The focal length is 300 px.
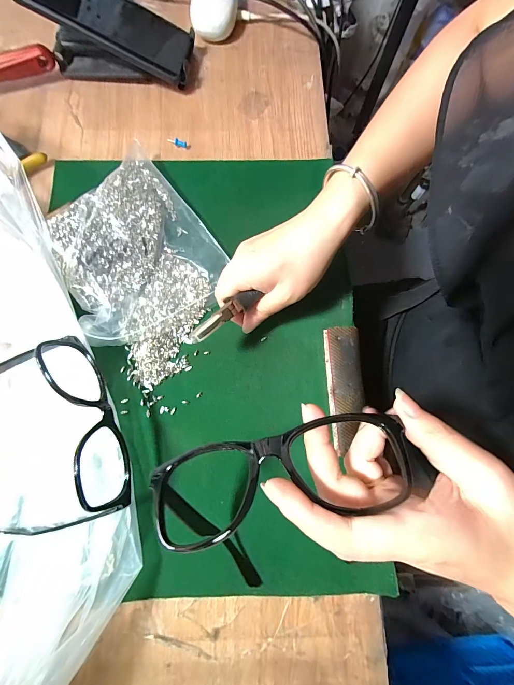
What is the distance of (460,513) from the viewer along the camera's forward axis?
129 mm

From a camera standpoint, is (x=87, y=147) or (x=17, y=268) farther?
(x=87, y=147)

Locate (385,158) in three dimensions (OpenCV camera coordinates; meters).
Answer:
(0.106, -0.152, 0.248)

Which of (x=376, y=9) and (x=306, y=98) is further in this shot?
(x=376, y=9)

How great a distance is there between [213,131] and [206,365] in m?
0.278

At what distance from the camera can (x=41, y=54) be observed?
337 millimetres

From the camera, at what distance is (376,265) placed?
498 millimetres

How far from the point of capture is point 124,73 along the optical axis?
356 mm

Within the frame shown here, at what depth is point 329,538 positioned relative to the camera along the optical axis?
0.126 meters

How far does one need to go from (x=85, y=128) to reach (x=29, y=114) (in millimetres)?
70

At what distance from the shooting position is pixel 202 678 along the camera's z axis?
9.06 inches

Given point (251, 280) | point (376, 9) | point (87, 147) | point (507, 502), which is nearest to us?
point (507, 502)

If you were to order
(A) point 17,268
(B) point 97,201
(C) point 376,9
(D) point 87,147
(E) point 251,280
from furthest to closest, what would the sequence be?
1. (C) point 376,9
2. (D) point 87,147
3. (B) point 97,201
4. (A) point 17,268
5. (E) point 251,280

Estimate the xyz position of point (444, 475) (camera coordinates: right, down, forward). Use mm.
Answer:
(91, 65, 146)

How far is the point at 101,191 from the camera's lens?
30.5 centimetres

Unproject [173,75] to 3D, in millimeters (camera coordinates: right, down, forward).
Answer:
(-94, -300, 338)

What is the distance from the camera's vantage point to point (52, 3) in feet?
1.061

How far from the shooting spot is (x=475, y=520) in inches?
5.07

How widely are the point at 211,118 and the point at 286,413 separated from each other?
1.148 ft

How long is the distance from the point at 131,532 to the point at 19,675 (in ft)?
0.305

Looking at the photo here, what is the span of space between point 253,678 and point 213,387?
0.742ft

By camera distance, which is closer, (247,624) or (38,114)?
(247,624)

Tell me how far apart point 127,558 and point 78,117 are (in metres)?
0.462
